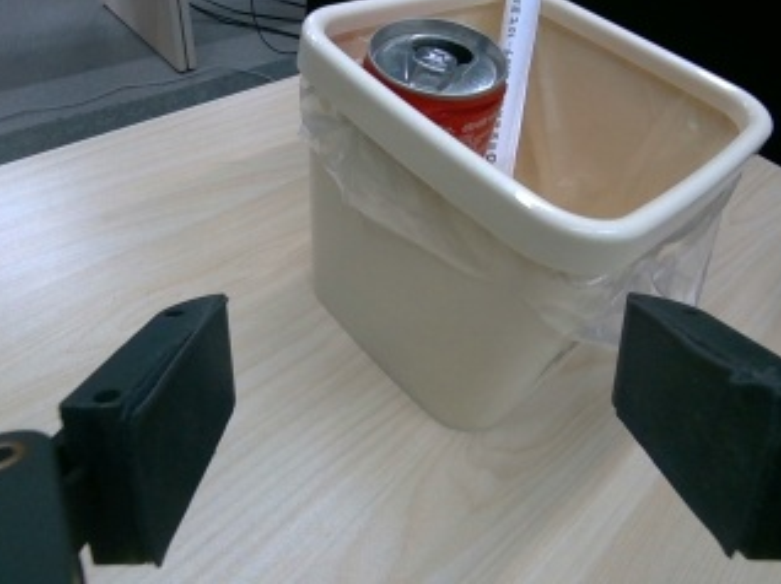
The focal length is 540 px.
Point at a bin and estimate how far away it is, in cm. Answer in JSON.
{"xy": [482, 266], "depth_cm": 18.7}
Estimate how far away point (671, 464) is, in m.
0.081
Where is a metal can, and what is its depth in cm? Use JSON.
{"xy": [433, 60], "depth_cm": 20.3}
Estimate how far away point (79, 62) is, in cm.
160.5
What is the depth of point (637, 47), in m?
0.255
